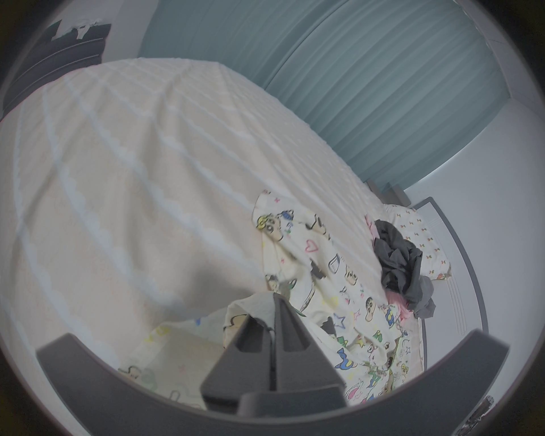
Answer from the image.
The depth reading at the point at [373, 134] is 1006 mm.
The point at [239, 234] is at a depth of 177 mm.
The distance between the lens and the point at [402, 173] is 1211 mm.
